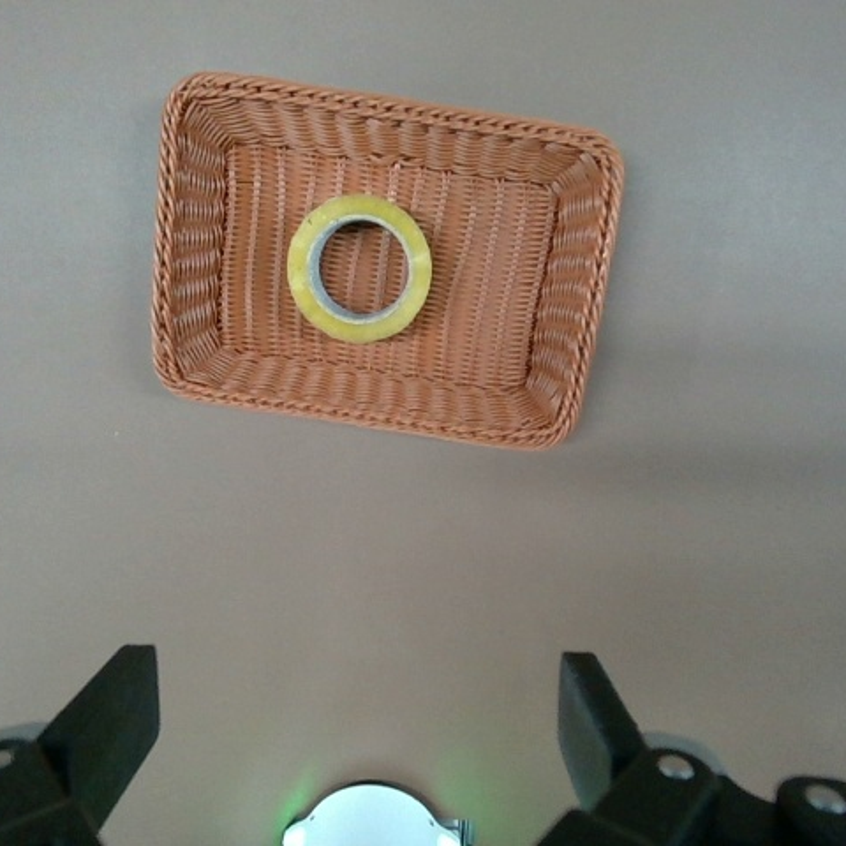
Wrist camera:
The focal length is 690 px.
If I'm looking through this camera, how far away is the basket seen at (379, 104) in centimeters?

about 49.6 cm

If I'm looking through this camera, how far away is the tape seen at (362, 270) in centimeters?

about 58.1 cm

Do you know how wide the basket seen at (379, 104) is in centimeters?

about 24.6 cm

